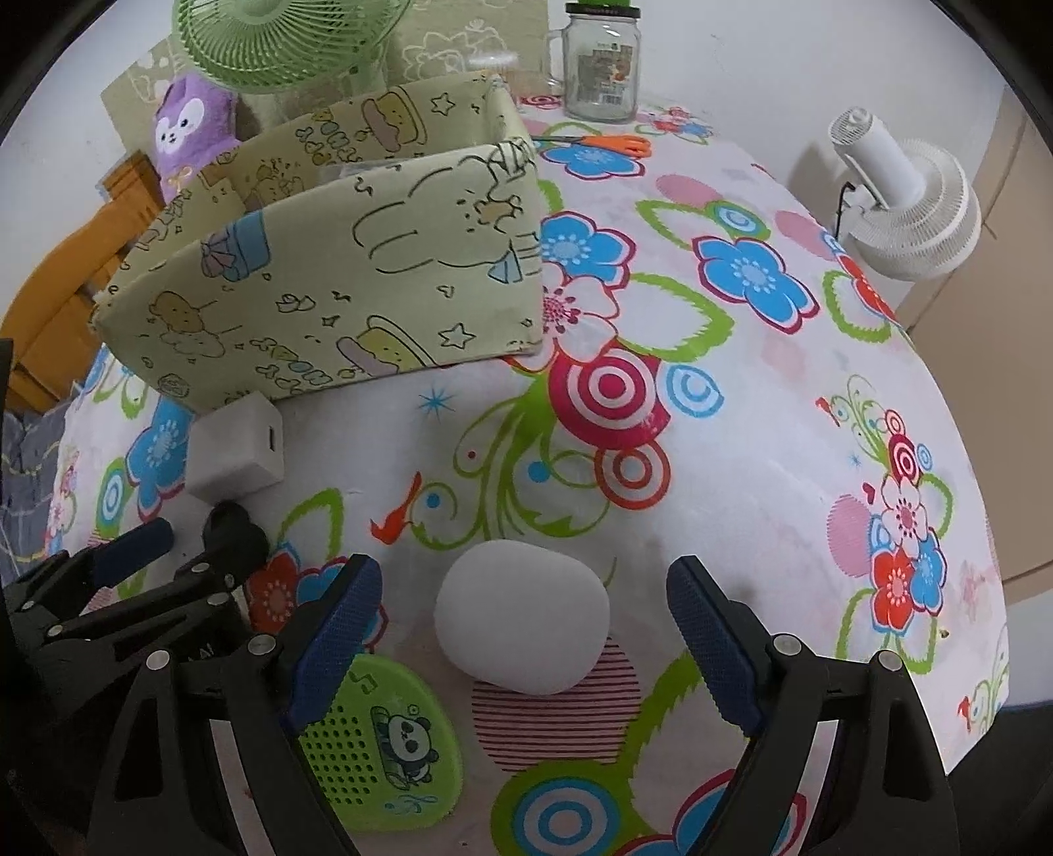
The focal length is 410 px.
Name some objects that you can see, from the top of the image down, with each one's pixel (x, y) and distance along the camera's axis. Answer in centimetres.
orange scissors: [628, 145]; 27.8 cm
cream fabric storage box: [395, 230]; 10.5 cm
white cube: [235, 449]; 14.1 cm
white round object: [527, 619]; 11.5 cm

